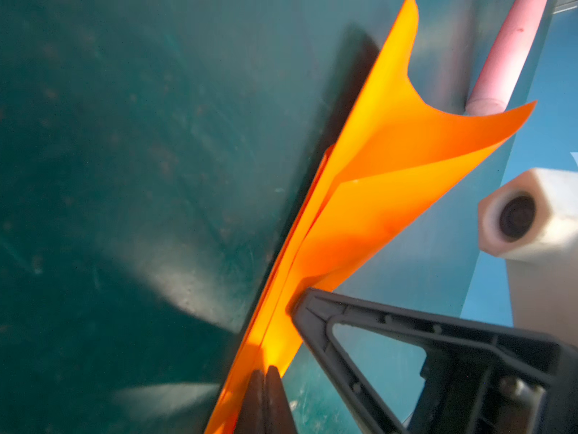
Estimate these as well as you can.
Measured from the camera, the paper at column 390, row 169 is 3.8in away.
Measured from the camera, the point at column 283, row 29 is 2.9in away.
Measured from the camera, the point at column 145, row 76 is 2.0in away.
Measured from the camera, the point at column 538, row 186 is 4.3in away.
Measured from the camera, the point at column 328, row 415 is 5.8in away.
